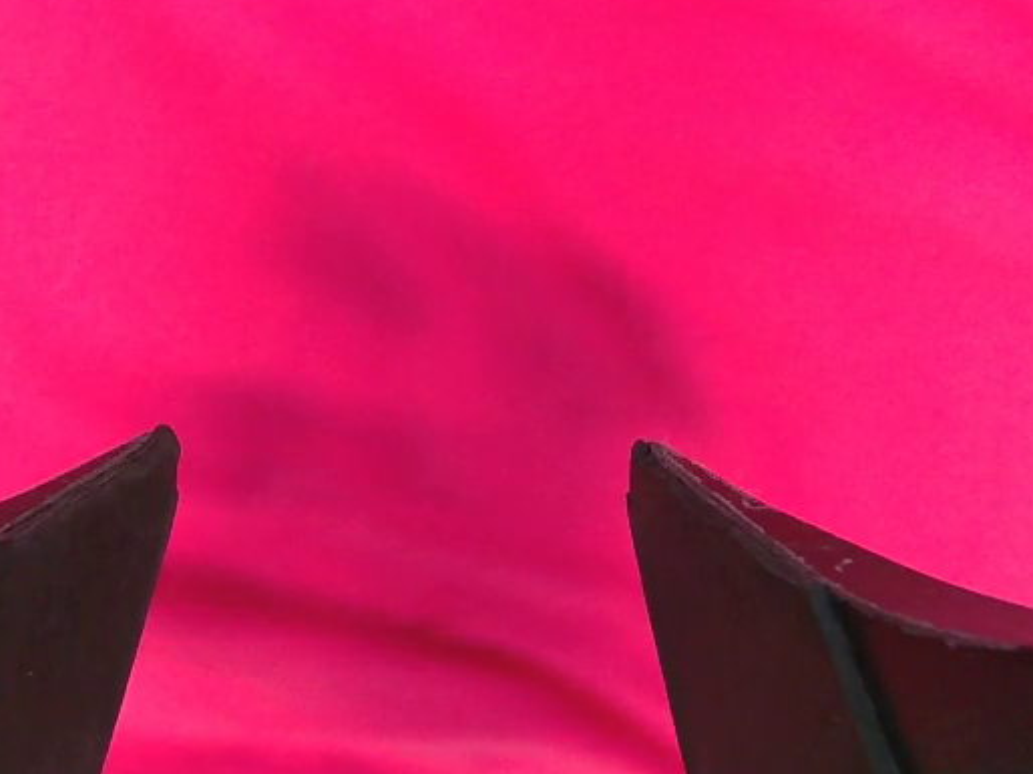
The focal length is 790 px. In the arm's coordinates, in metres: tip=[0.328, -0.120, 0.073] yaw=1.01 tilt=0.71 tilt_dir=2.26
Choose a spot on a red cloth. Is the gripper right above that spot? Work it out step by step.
Red cloth: at (427, 189)
Where the gripper would land: (353, 382)
Offset right in the image: about 0.019 m
Offset up in the image: about 0.049 m
Image right, in the arm's axes = (cos(yaw), sin(yaw)) = (cos(1.01), sin(1.01)) = (0.532, 0.847)
Image up, in the arm's axes = (-sin(yaw), cos(yaw)) = (-0.847, 0.532)
Move = offset right * image right + offset up * image up = 0.019 * (0.532, 0.847) + 0.049 * (-0.847, 0.532) = (-0.031, 0.042) m
Target = tip + move = (0.328, -0.120) + (-0.031, 0.042) = (0.297, -0.078) m
Length of the move = sqrt((-0.031)^2 + 0.042^2) = 0.052 m
Lined up (within 0.02 m)? 0.052 >= 0.02, so no
